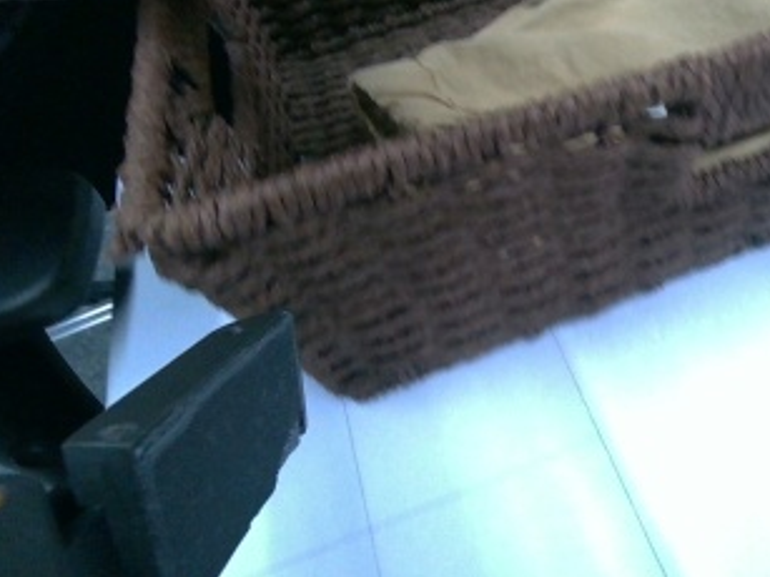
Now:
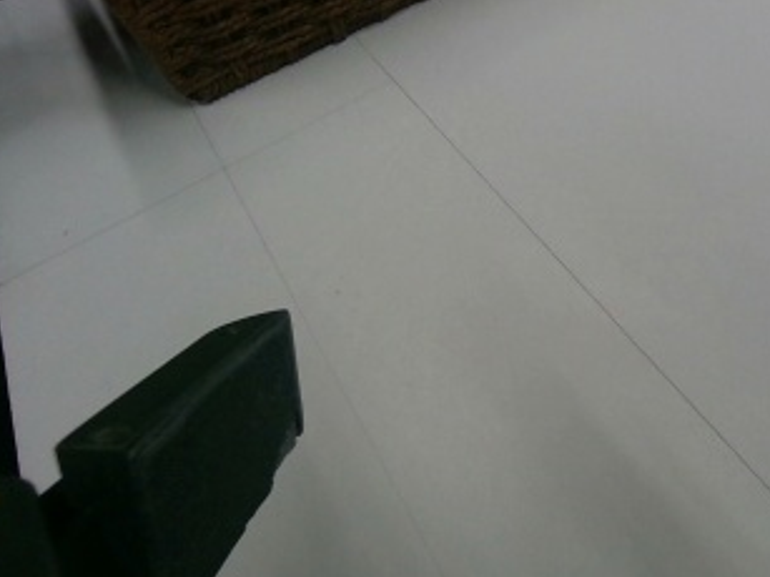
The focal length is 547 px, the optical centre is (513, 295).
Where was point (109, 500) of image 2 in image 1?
on the gripper
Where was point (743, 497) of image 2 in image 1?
out of view
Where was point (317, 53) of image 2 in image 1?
[502, 347]
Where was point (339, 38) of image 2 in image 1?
[534, 336]
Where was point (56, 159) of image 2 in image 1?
hidden
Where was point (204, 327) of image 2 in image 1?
out of view
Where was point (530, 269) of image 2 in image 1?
out of view
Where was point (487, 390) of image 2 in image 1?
out of view
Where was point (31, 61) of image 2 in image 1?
hidden
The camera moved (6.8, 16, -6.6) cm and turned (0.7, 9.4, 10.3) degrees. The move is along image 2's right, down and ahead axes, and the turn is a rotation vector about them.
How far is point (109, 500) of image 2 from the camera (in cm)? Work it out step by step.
Same point in image 1: it moves with the camera, so can't triangulate
Depth by eye ≈ 5.5 cm
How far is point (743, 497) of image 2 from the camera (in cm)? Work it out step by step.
Same point in image 1: out of view, so can't triangulate
Depth by eye ≈ 16.0 cm
